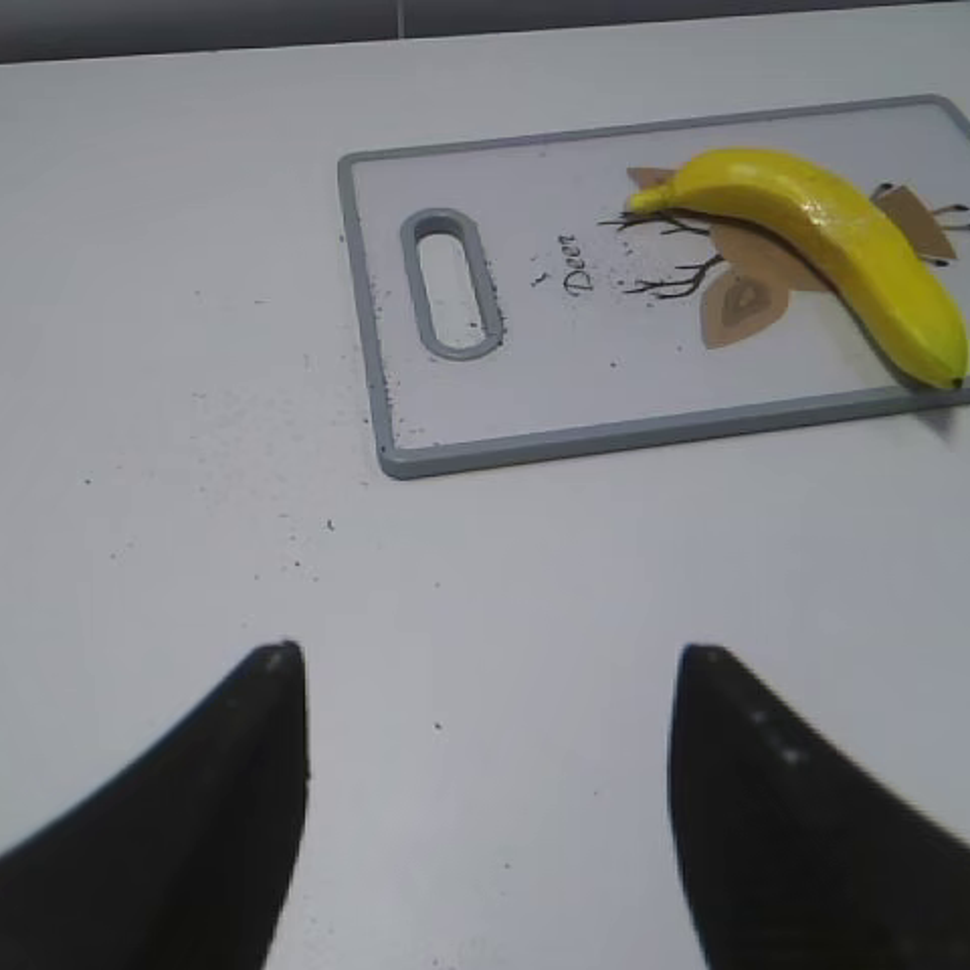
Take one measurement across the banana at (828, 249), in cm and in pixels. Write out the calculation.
Physical size ≈ 16.3 cm
Endpoints: (685, 164), (965, 330)
Apparent size = √((965 − 685)² + (330 − 164)²) = 326 px
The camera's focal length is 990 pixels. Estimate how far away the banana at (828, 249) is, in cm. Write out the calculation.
Distance = focal length × physical size ÷ apparent size = 990 × 16.3 ÷ 326 = 49.5 cm
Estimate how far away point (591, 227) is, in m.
0.519
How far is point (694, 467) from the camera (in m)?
0.430
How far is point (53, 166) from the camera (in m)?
0.559
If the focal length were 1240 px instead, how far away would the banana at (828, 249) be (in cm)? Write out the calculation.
Distance = focal length × physical size ÷ apparent size = 1240 × 16.3 ÷ 326 = 62.0 cm
